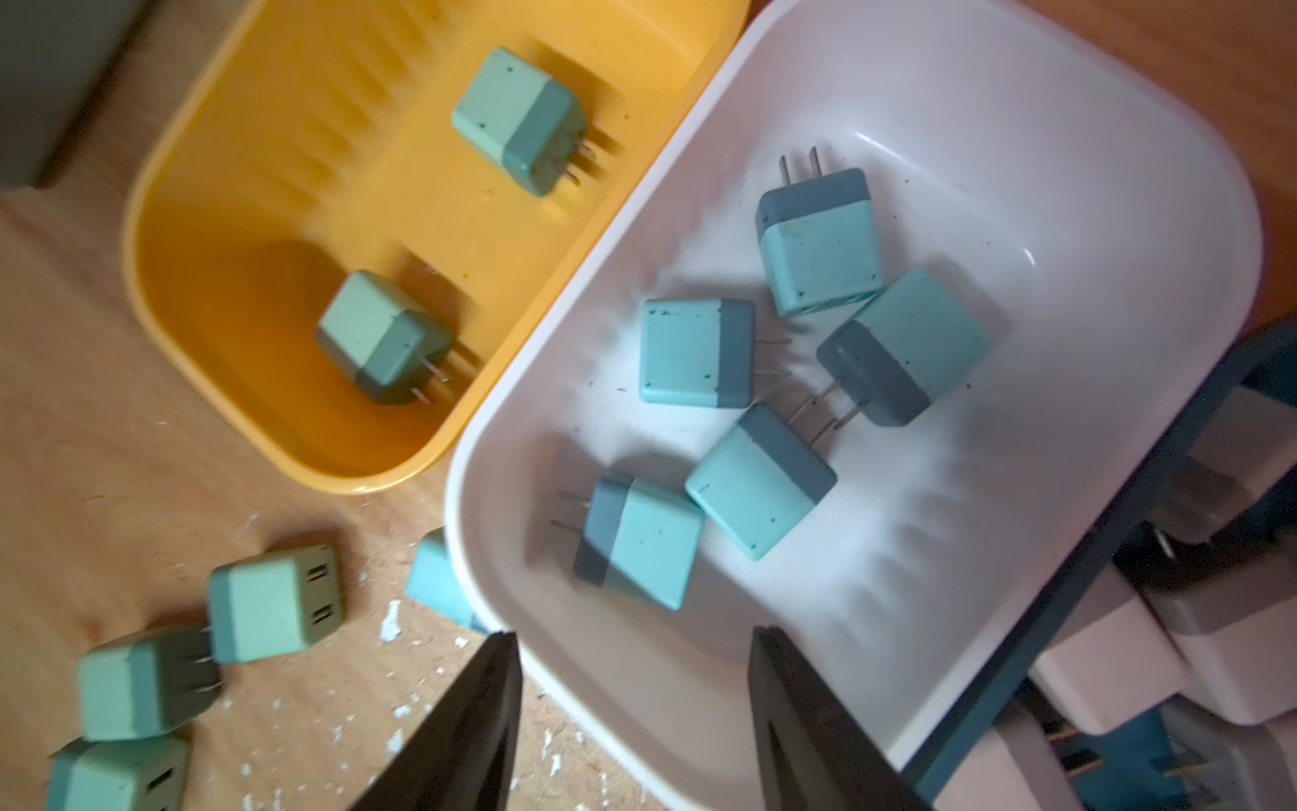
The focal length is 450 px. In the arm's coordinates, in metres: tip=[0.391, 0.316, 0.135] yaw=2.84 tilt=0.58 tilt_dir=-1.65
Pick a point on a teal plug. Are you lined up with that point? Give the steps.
Teal plug: at (520, 116)
Where the gripper would land: (667, 558)
Gap right in the image ~ -0.063 m
Gap up in the image ~ 0.171 m
Image right, in the arm's axes = (cos(yaw), sin(yaw)) = (cos(2.84), sin(2.84)) = (-0.955, 0.297)
Image up, in the arm's axes = (-sin(yaw), cos(yaw)) = (-0.297, -0.955)
Move = gap right * image right + gap up * image up = -0.063 * (-0.955, 0.297) + 0.171 * (-0.297, -0.955) = (0.009, -0.182) m
Target = tip + move = (0.391, 0.316) + (0.009, -0.182) = (0.400, 0.134) m
Distance to move = sqrt(0.009**2 + (-0.182)**2) = 0.182 m
Lined up (within 0.02 m)? 0.182 >= 0.02, so no
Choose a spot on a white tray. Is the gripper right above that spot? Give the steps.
White tray: at (1056, 187)
Where the gripper would land: (667, 558)
Gap right in the image ~ 0.143 m
Gap up in the image ~ 0.132 m
Image right, in the arm's axes = (cos(yaw), sin(yaw)) = (cos(2.84), sin(2.84)) = (-0.955, 0.297)
Image up, in the arm's axes = (-sin(yaw), cos(yaw)) = (-0.297, -0.955)
Move = gap right * image right + gap up * image up = 0.143 * (-0.955, 0.297) + 0.132 * (-0.297, -0.955) = (-0.176, -0.084) m
Target = tip + move = (0.391, 0.316) + (-0.176, -0.084) = (0.215, 0.232) m
Distance to move = sqrt((-0.176)**2 + (-0.084)**2) = 0.195 m
Lined up (within 0.02 m)? 0.195 >= 0.02, so no
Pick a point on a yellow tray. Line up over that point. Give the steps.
Yellow tray: at (313, 173)
Where the gripper would land: (667, 558)
Gap right in the image ~ -0.176 m
Gap up in the image ~ 0.164 m
Image right, in the arm's axes = (cos(yaw), sin(yaw)) = (cos(2.84), sin(2.84)) = (-0.955, 0.297)
Image up, in the arm's axes = (-sin(yaw), cos(yaw)) = (-0.297, -0.955)
Move = gap right * image right + gap up * image up = -0.176 * (-0.955, 0.297) + 0.164 * (-0.297, -0.955) = (0.119, -0.209) m
Target = tip + move = (0.391, 0.316) + (0.119, -0.209) = (0.510, 0.107) m
Distance to move = sqrt(0.119**2 + (-0.209)**2) = 0.241 m
Lined up to begin with (within 0.02 m)? 0.241 >= 0.02, so no
